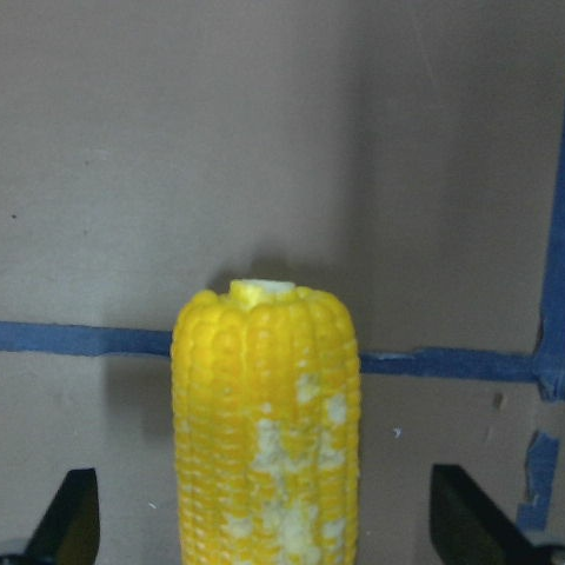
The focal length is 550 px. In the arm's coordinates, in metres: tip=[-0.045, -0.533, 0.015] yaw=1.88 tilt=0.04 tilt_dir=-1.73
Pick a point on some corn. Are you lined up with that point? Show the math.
Corn: at (267, 425)
Where the gripper would land: (259, 480)
Offset right in the image ≈ 0.001 m
Offset up in the image ≈ 0.027 m
Image right, in the arm's axes = (cos(yaw), sin(yaw)) = (cos(1.88), sin(1.88)) = (-0.304, 0.953)
Image up, in the arm's axes = (-sin(yaw), cos(yaw)) = (-0.953, -0.304)
Move = offset right · image right + offset up · image up = 0.001 · (-0.304, 0.953) + 0.027 · (-0.953, -0.304) = (-0.026, -0.007) m
Goal = tip + move = (-0.045, -0.533) + (-0.026, -0.007) = (-0.071, -0.540) m
Distance to move = √((-0.026)² + (-0.007)²) = 0.027 m
Lined up (within 0.02 m)? 0.027 ≥ 0.02, so no
